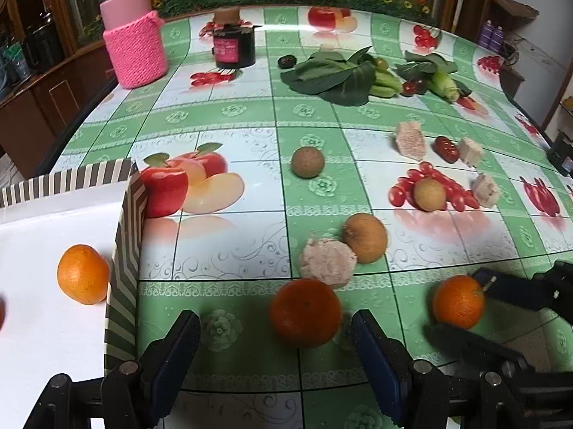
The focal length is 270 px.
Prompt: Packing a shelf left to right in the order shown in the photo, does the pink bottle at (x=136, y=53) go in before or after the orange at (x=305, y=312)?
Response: before

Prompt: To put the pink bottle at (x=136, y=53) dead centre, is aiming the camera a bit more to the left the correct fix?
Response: yes

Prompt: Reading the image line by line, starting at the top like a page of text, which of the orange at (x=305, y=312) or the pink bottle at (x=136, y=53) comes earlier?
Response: the pink bottle

